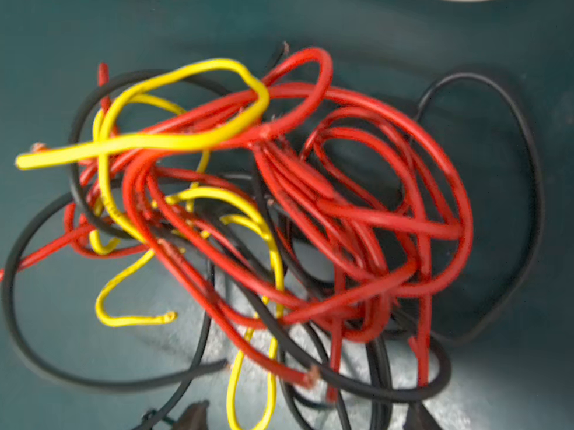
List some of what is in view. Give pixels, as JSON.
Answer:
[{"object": "cables", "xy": [270, 227]}]

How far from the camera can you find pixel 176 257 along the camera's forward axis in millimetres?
126

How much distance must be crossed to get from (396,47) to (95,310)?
0.176 m

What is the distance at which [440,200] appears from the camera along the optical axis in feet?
0.438

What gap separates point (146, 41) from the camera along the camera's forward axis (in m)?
0.181

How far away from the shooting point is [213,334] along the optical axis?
0.175 meters

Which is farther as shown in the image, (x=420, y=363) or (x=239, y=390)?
(x=239, y=390)

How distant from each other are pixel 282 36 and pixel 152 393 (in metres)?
0.160

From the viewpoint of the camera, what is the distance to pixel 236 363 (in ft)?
0.561

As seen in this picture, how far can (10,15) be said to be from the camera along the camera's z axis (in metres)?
0.207

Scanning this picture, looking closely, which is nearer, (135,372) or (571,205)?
(571,205)

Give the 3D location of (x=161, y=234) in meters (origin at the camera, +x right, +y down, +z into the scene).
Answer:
(-0.040, 0.006, 0.128)

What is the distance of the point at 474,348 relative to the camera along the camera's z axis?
141 millimetres

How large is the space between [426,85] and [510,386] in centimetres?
10.6

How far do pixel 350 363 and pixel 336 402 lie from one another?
1.6cm

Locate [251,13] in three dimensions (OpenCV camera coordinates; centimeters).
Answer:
(-1.5, -8.0, 16.4)

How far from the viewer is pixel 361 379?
0.154m

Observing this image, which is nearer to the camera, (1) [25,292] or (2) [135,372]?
(2) [135,372]
